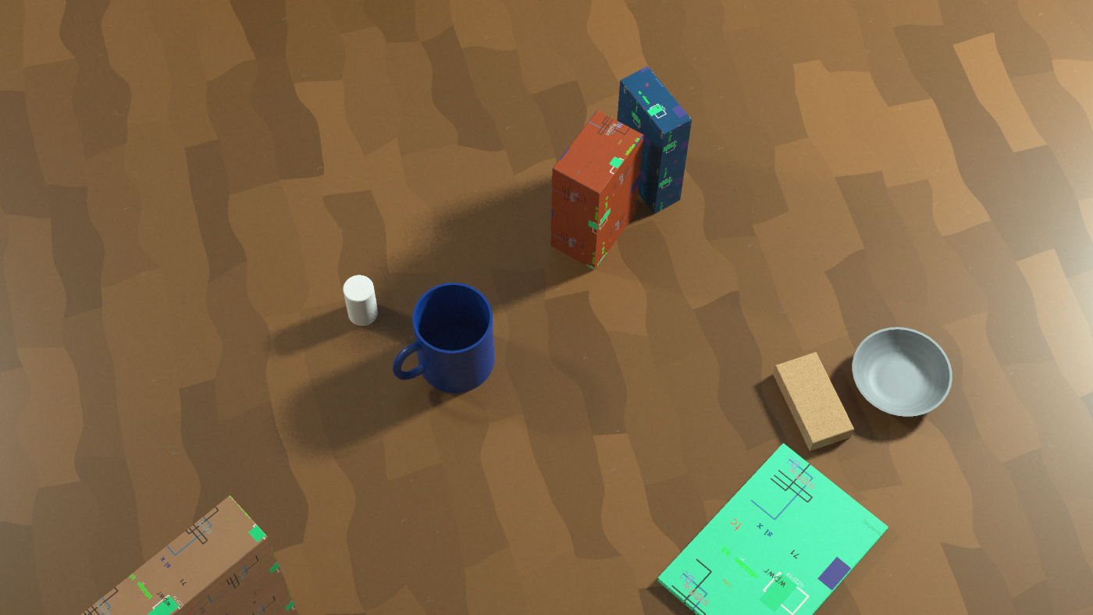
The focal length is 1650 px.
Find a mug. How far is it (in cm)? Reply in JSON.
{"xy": [450, 329], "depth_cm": 196.8}
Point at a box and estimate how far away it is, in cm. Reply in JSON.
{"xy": [659, 136], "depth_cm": 191.5}
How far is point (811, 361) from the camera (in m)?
1.929
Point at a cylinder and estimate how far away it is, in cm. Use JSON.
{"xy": [360, 300], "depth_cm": 192.0}
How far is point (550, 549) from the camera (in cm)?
184.1
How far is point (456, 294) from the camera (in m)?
1.903
